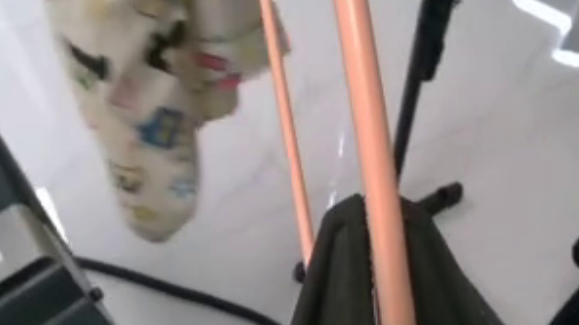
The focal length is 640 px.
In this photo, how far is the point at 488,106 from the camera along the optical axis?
4.696 feet

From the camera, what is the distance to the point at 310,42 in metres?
1.57

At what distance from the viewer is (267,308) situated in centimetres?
121.2

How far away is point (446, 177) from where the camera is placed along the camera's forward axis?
134.7 cm

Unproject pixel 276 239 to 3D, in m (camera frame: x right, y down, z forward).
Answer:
(-0.024, 0.159, 1.294)

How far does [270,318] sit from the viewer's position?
1199 millimetres

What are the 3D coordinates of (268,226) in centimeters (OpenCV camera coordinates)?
(-4.1, 13.2, 131.3)

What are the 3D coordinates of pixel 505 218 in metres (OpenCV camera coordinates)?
(0.447, 0.114, 1.282)

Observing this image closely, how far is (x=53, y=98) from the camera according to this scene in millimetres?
1486

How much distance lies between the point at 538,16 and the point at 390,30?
1.149 feet

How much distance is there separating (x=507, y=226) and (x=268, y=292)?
0.51 metres

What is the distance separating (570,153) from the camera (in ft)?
4.42

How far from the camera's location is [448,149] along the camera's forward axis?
1382 mm

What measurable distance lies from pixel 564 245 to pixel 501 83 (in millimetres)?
421

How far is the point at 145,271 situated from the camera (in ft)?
4.16
